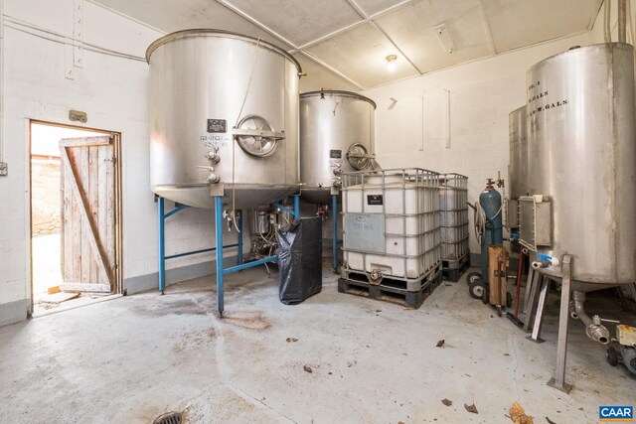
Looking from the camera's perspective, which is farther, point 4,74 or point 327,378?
point 4,74

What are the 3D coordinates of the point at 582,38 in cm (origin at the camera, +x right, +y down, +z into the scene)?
(365, -240, 390)

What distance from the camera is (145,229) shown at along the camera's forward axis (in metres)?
3.64

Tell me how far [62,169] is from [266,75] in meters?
3.07

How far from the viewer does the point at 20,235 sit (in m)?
2.73

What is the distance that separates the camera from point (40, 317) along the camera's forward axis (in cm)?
280

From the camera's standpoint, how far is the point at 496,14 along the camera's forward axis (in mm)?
3545

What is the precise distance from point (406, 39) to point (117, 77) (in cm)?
380

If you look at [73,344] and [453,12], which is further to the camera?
[453,12]

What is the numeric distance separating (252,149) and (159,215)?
1.65 meters

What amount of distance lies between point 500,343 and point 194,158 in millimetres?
3092

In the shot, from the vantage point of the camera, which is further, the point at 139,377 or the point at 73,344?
the point at 73,344

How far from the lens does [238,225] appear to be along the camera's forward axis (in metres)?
4.66

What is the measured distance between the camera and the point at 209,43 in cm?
274

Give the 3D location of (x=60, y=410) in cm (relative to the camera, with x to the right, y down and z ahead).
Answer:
(-143, 110, 157)

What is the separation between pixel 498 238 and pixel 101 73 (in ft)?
16.3

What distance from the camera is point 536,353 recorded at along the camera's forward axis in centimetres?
204

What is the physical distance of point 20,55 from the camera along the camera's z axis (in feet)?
8.91

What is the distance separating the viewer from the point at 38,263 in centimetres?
481

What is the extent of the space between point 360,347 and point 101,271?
131 inches

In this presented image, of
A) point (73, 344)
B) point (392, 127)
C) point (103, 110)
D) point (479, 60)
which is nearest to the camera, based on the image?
point (73, 344)

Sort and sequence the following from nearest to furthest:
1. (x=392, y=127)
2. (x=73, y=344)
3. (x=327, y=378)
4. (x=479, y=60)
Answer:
(x=327, y=378)
(x=73, y=344)
(x=479, y=60)
(x=392, y=127)

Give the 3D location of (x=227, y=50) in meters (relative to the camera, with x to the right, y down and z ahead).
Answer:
(-0.89, -1.59, 2.77)
